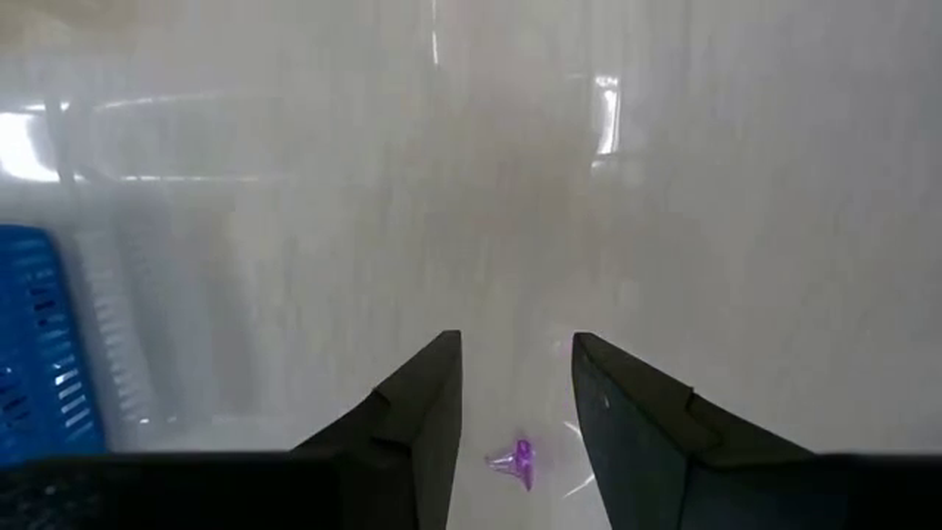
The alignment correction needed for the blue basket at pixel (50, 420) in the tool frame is 20.9 centimetres left and 8.6 centimetres down.
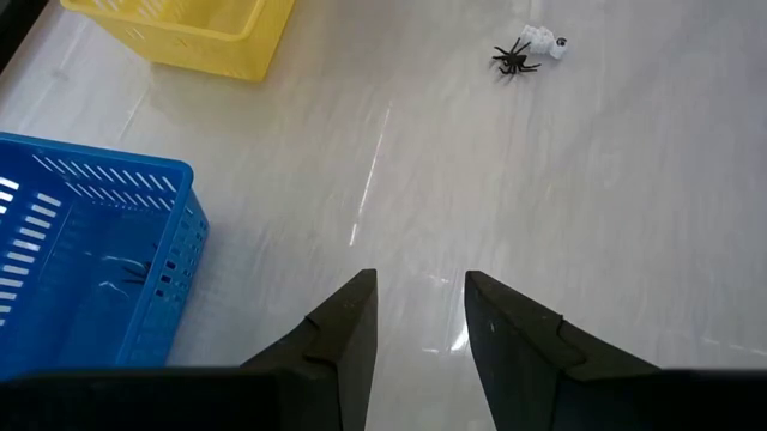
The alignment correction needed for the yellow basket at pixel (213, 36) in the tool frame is 10.8 centimetres left and 7.8 centimetres up.
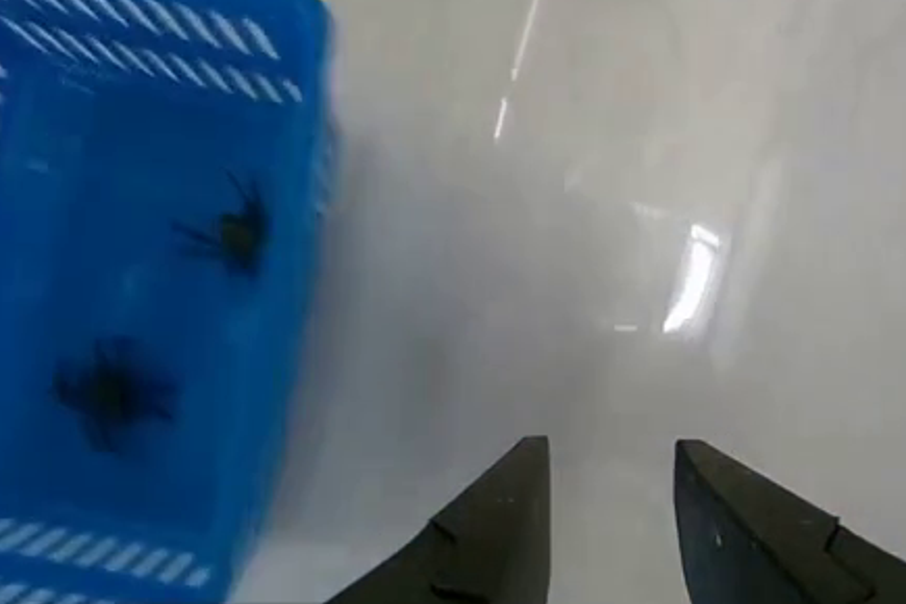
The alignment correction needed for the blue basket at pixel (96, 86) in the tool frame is 13.8 centimetres left and 6.1 centimetres up.
